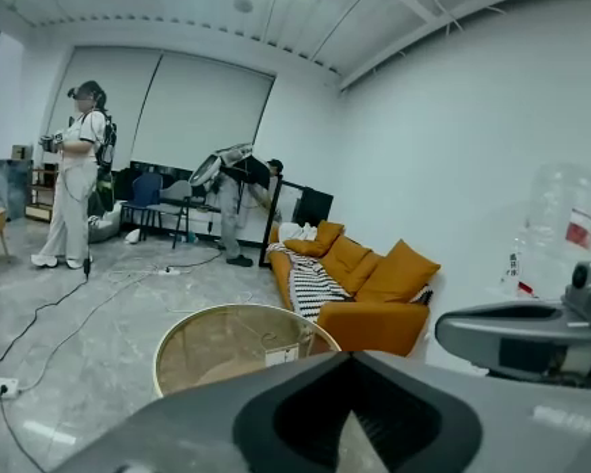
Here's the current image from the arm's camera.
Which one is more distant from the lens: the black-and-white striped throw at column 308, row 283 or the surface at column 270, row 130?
the surface at column 270, row 130

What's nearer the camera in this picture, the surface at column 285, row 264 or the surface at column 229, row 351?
the surface at column 229, row 351

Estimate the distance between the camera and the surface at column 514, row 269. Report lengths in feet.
around 1.3 feet

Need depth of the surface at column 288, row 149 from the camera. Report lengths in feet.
around 9.0 feet

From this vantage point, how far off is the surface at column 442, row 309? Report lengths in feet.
around 2.8 feet

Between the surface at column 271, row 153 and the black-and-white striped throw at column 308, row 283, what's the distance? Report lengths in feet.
around 6.7 feet

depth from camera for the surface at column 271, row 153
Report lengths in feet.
around 9.0 feet

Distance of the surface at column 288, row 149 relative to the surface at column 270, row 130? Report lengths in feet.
around 1.1 feet

